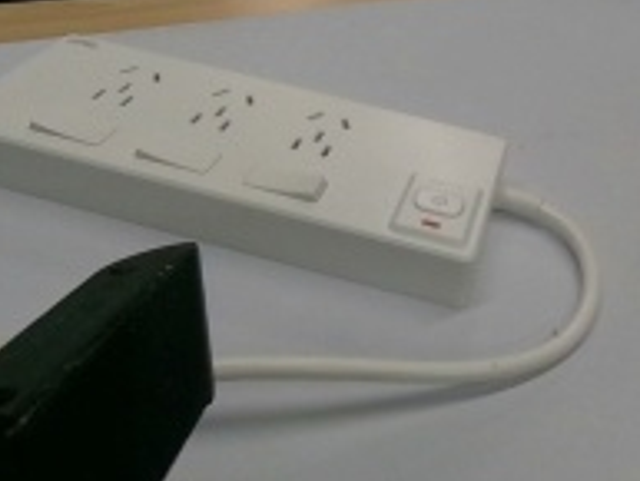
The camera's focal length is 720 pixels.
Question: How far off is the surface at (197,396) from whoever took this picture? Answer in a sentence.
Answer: The surface at (197,396) is at a depth of 3.8 inches.

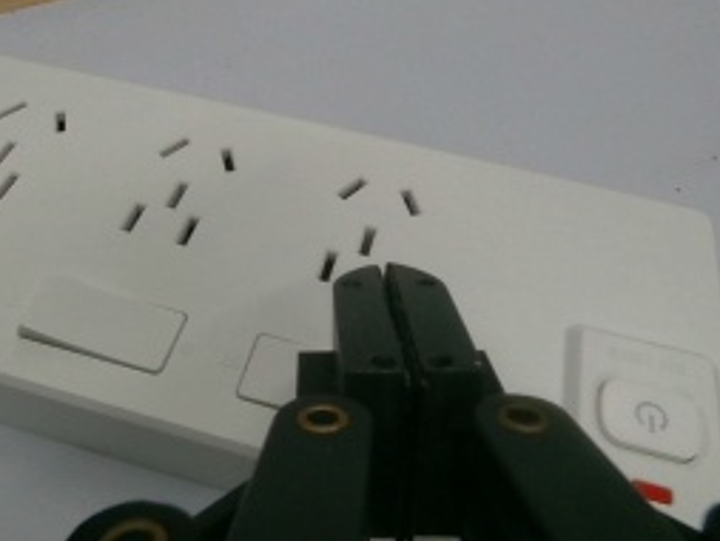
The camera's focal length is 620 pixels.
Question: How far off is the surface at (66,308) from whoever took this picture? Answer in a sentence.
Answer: The surface at (66,308) is at a depth of 4.5 inches.

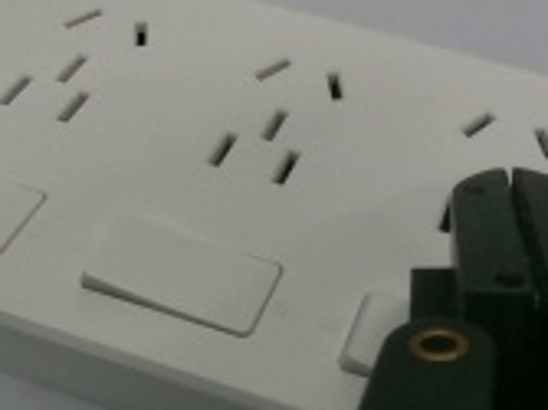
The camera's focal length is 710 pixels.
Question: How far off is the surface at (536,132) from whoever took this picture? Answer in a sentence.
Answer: The surface at (536,132) is at a depth of 5.3 inches.

